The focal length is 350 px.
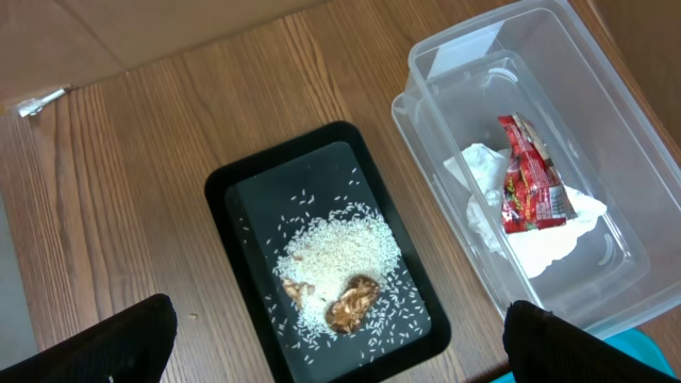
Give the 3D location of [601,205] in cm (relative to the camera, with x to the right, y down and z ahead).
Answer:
(30.6, 1.6, 40.2)

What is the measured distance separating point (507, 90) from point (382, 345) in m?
0.35

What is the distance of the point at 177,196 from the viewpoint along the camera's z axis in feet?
1.36

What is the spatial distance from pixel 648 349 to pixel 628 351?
0.062 feet

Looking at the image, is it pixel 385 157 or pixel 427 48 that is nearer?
pixel 427 48

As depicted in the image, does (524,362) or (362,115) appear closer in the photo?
(524,362)

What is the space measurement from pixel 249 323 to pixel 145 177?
0.713 ft

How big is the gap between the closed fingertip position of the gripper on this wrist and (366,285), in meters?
0.30

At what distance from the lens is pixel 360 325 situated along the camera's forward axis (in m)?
0.39

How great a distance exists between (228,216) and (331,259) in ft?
0.43

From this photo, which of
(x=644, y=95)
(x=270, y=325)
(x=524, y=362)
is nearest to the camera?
(x=524, y=362)

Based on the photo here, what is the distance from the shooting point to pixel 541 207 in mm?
355

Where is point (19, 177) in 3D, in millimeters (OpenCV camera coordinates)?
(-392, -19, 416)

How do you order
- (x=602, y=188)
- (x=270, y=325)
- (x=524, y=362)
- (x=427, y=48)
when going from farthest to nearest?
(x=602, y=188)
(x=270, y=325)
(x=427, y=48)
(x=524, y=362)

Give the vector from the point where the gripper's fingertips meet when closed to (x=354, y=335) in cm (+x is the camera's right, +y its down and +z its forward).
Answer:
(1.6, 12.6, 28.9)

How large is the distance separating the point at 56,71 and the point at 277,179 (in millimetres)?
287

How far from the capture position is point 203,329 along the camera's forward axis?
0.39 m

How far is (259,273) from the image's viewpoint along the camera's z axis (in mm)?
397

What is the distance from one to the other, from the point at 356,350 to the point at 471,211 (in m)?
0.20

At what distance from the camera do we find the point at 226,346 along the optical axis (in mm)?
382

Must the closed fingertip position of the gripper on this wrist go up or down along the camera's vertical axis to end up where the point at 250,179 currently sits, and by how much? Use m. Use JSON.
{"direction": "up", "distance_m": 0.050}

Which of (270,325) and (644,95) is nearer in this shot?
(270,325)

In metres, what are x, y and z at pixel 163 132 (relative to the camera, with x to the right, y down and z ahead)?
(-0.224, -0.076, 0.431)

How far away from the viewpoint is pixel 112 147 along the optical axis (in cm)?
42.6

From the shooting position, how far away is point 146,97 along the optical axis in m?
0.44

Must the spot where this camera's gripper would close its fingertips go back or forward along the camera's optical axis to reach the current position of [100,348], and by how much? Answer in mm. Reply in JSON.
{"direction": "back", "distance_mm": 29}

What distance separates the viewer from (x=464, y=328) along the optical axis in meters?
0.39
